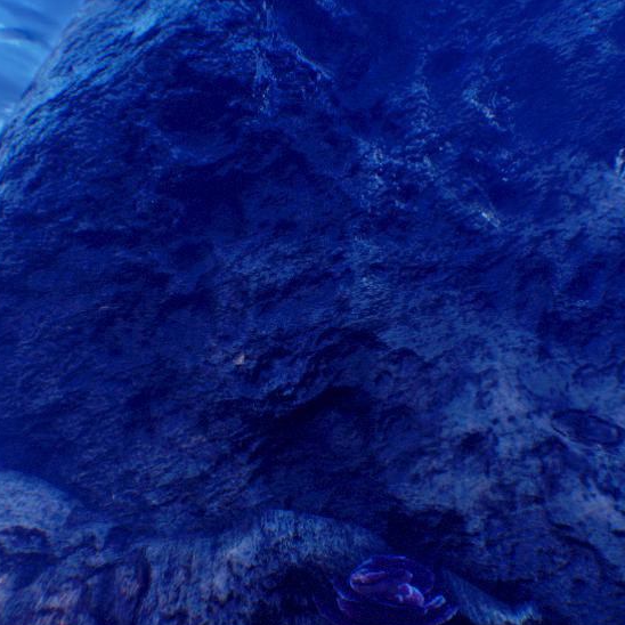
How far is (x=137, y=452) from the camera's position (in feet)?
12.8

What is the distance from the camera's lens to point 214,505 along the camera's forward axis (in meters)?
3.50

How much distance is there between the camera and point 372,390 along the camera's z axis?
12.7 ft

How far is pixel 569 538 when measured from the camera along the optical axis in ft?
10.0

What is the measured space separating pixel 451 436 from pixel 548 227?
274 centimetres

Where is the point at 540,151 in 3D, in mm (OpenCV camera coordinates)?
(2906, -2075, 4802)

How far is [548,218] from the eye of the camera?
451 centimetres

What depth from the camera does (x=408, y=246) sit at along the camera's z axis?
4460 millimetres

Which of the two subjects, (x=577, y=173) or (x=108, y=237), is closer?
(x=108, y=237)

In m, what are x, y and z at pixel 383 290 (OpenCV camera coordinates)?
(0.80, -0.26, 4.17)

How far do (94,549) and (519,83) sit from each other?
7318 mm

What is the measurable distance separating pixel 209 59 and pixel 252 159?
1058 mm

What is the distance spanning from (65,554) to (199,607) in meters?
1.61

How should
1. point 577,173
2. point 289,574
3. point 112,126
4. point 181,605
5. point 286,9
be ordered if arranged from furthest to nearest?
point 577,173 > point 286,9 > point 112,126 > point 289,574 > point 181,605

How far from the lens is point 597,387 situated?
13.0ft

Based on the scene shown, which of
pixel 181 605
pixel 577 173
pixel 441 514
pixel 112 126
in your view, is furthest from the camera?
pixel 577 173

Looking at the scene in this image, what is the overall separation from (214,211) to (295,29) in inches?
91.0

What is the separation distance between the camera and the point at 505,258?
4572mm

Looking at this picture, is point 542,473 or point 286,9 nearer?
point 542,473

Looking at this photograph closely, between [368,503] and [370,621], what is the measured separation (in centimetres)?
93

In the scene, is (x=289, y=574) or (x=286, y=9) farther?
(x=286, y=9)

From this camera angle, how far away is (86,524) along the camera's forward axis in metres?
3.73

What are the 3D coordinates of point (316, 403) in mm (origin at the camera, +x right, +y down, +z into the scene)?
(30, 888, 3598)
